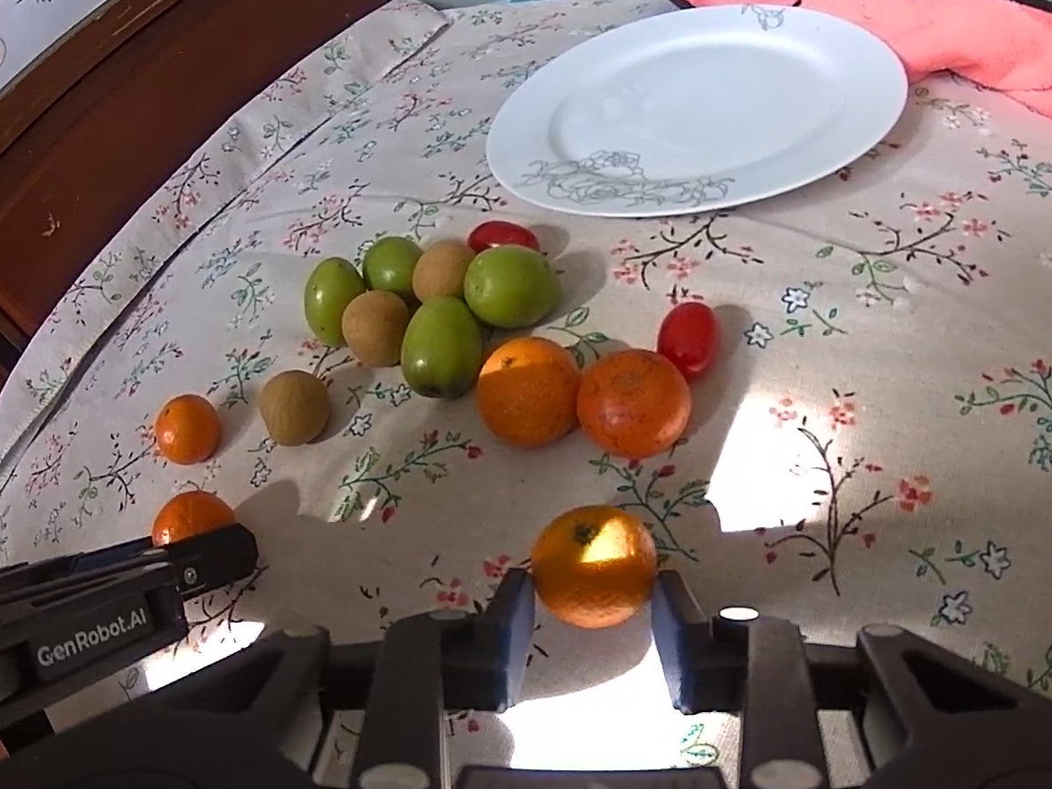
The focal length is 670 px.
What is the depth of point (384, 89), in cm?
44.1
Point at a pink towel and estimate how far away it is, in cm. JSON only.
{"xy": [1027, 48], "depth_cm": 23.0}
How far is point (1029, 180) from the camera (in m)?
0.223
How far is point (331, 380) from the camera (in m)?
0.253
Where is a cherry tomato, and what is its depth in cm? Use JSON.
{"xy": [689, 339], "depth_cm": 19.9}
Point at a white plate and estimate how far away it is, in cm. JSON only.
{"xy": [704, 108], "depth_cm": 28.8}
